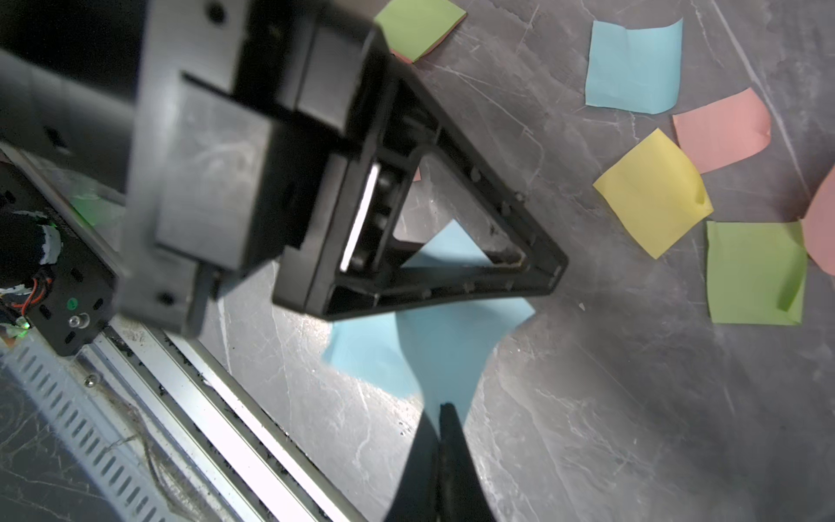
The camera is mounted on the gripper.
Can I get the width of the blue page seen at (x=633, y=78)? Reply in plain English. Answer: To grasp the blue page seen at (x=633, y=78), the gripper must open about 7.5 cm.
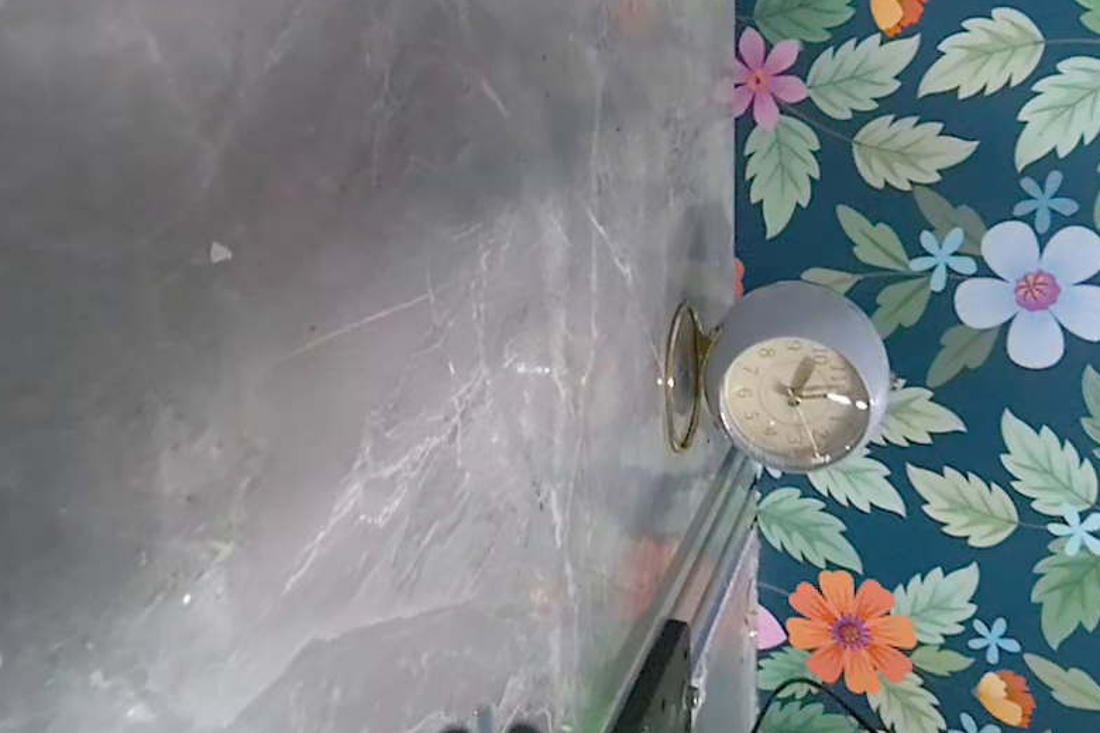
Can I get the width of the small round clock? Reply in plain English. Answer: To grasp the small round clock, the gripper must open about 8.7 cm.
